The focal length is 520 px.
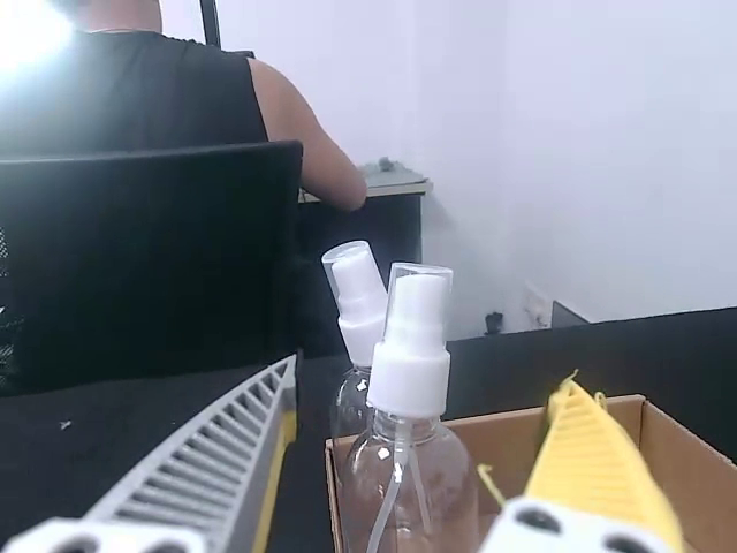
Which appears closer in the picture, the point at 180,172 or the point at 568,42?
the point at 180,172

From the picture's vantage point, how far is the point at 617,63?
1.137m

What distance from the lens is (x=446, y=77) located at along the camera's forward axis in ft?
5.780

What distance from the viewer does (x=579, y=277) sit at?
140.3cm

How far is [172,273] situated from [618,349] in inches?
19.69

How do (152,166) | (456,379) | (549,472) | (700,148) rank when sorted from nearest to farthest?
(549,472)
(456,379)
(152,166)
(700,148)

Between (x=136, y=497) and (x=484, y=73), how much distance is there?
1850 millimetres

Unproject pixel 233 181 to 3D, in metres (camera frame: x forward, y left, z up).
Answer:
(0.636, 0.148, 0.108)

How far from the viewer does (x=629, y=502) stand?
80mm

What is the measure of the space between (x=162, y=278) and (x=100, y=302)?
7.7 centimetres

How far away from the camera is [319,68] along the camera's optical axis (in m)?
1.817

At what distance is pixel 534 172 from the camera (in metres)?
1.586

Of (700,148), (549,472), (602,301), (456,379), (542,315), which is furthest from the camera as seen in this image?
(542,315)

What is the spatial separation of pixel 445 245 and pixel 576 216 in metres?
0.604

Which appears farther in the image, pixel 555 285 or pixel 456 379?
pixel 555 285

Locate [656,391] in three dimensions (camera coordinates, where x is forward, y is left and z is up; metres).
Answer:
(0.384, -0.220, -0.088)

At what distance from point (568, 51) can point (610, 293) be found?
61.1 cm

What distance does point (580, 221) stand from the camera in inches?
53.63

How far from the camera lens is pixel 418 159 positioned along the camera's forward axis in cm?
185.1

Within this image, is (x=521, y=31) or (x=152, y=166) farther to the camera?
(x=521, y=31)

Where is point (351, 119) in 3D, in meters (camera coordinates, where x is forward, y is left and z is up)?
(1.853, 0.012, 0.534)

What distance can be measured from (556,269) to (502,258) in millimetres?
388

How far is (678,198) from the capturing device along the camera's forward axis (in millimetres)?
1009
